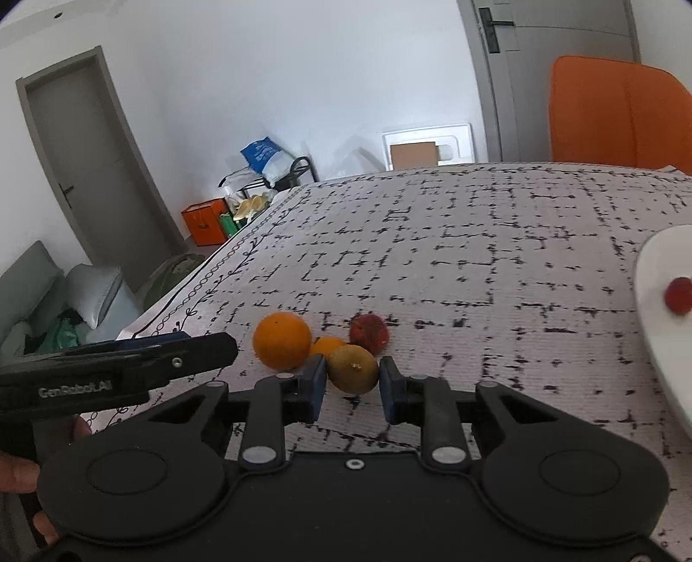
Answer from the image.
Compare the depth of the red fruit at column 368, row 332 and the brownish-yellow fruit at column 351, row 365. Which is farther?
red fruit
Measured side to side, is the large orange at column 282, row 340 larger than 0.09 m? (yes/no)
no
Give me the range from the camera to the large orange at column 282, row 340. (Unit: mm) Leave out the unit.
195
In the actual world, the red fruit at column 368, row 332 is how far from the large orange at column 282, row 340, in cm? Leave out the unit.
5
